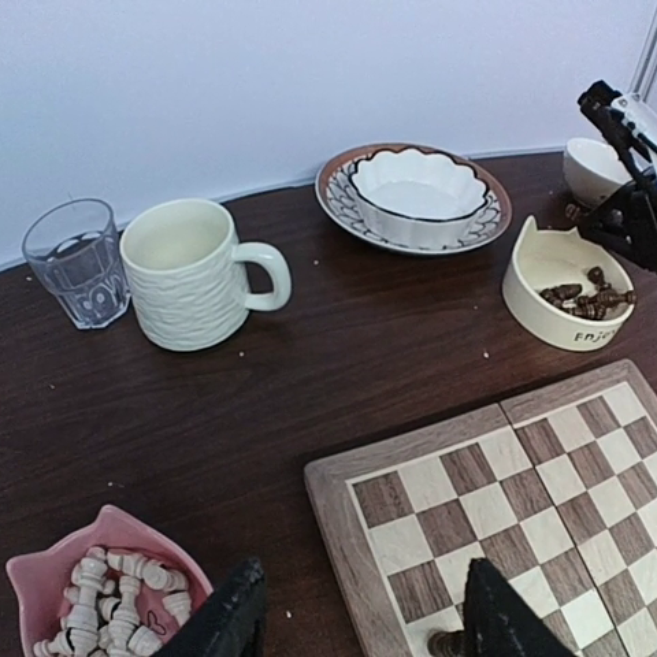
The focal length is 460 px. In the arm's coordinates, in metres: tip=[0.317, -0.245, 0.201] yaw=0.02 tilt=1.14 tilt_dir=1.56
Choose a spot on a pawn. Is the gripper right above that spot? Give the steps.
Pawn: at (177, 602)
Spot straight below the gripper: (344, 637)
Error right in the image ~ -0.096 m
Error up in the image ~ 0.010 m
Image right, in the arm's axes = (cos(yaw), sin(yaw)) = (cos(0.02), sin(0.02)) = (1.000, 0.020)
Image up, in the arm's axes = (-sin(yaw), cos(yaw)) = (-0.020, 1.000)
Move = error right * image right + error up * image up = -0.096 * (1.000, 0.020) + 0.010 * (-0.020, 1.000) = (-0.096, 0.008) m
New position = tip + move = (0.317, -0.245) + (-0.096, 0.008) = (0.221, -0.237) m
Distance to move = sqrt((-0.096)**2 + 0.008**2) = 0.096 m
Lined up (within 0.02 m)? 0.096 >= 0.02, so no
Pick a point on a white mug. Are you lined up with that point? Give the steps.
White mug: at (207, 286)
Spot straight below the gripper: (344, 637)
Error right in the image ~ -0.107 m
Error up in the image ~ 0.217 m
Image right, in the arm's axes = (cos(yaw), sin(yaw)) = (cos(0.02), sin(0.02)) = (1.000, 0.020)
Image up, in the arm's axes = (-sin(yaw), cos(yaw)) = (-0.020, 1.000)
Move = error right * image right + error up * image up = -0.107 * (1.000, 0.020) + 0.217 * (-0.020, 1.000) = (-0.111, 0.215) m
New position = tip + move = (0.317, -0.245) + (-0.111, 0.215) = (0.206, -0.030) m
Distance to move = sqrt((-0.111)**2 + 0.215**2) = 0.242 m
Lined up (within 0.02 m)? 0.242 >= 0.02, so no
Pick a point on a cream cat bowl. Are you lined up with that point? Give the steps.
Cream cat bowl: at (548, 259)
Spot straight below the gripper: (344, 637)
Error right in the image ~ 0.198 m
Error up in the image ~ 0.332 m
Image right, in the arm's axes = (cos(yaw), sin(yaw)) = (cos(0.02), sin(0.02)) = (1.000, 0.020)
Image up, in the arm's axes = (-sin(yaw), cos(yaw)) = (-0.020, 1.000)
Move = error right * image right + error up * image up = 0.198 * (1.000, 0.020) + 0.332 * (-0.020, 1.000) = (0.191, 0.336) m
New position = tip + move = (0.317, -0.245) + (0.191, 0.336) = (0.508, 0.091) m
Distance to move = sqrt(0.191**2 + 0.336**2) = 0.386 m
Lined up (within 0.02 m)? 0.386 >= 0.02, so no
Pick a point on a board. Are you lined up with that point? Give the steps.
Board: at (570, 482)
Spot straight below the gripper: (344, 637)
Error right in the image ~ 0.150 m
Error up in the image ~ 0.092 m
Image right, in the arm's axes = (cos(yaw), sin(yaw)) = (cos(0.02), sin(0.02)) = (1.000, 0.020)
Image up, in the arm's axes = (-sin(yaw), cos(yaw)) = (-0.020, 1.000)
Move = error right * image right + error up * image up = 0.150 * (1.000, 0.020) + 0.092 * (-0.020, 1.000) = (0.148, 0.095) m
New position = tip + move = (0.317, -0.245) + (0.148, 0.095) = (0.465, -0.150) m
Distance to move = sqrt(0.148**2 + 0.095**2) = 0.176 m
Lined up (within 0.02 m)? 0.176 >= 0.02, so no
